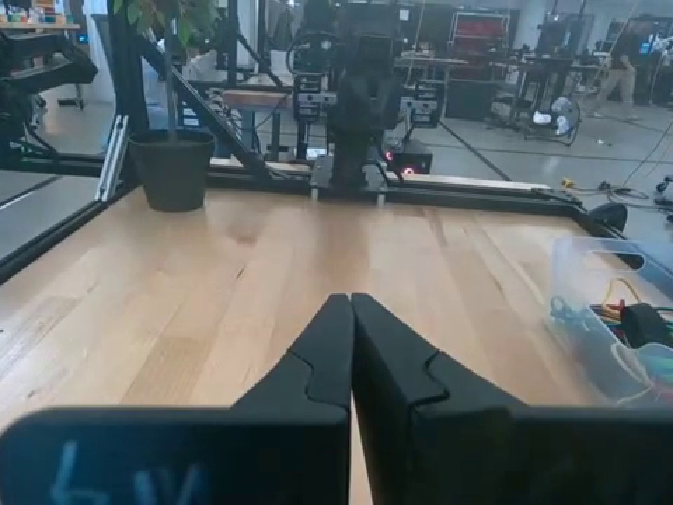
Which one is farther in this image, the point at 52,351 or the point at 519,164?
the point at 519,164

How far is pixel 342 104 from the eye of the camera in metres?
0.565

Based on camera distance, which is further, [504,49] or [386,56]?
[504,49]

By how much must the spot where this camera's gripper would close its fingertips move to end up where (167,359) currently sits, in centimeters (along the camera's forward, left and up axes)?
(24.9, 13.9, -6.8)

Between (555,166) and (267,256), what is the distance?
3.348 meters

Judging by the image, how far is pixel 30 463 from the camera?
0.033 metres

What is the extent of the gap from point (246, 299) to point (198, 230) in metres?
0.197

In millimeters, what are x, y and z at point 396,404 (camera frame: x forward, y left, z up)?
(67, -9, -22)

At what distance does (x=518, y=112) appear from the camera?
159.71 inches

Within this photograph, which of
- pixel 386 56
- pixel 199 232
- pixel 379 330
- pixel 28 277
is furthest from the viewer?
pixel 199 232

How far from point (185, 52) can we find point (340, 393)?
0.687 metres

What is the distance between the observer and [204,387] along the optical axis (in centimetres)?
33.5

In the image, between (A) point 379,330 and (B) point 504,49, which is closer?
(A) point 379,330

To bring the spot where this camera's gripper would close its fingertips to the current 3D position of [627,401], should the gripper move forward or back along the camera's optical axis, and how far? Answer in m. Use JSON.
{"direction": "forward", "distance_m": 0.238}

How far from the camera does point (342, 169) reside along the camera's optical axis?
0.745m

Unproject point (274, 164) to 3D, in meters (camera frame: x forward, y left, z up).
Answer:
(0.829, 0.116, 0.160)

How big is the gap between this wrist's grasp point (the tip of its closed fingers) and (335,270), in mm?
427

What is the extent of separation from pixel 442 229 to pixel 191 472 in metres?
0.686

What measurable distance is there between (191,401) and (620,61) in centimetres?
461.6

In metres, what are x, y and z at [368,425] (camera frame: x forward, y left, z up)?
(0.083, -0.006, -0.031)

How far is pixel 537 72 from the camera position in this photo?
3.967 m

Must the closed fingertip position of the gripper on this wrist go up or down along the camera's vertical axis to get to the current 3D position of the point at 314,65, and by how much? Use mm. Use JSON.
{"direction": "up", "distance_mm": 258}

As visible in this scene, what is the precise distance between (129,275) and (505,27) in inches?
165.86

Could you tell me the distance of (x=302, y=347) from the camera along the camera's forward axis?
0.079 meters

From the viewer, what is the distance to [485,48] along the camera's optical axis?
3.934 m

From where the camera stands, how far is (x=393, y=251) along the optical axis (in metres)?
0.605

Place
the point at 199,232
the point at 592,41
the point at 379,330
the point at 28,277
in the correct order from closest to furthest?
the point at 379,330 → the point at 28,277 → the point at 199,232 → the point at 592,41
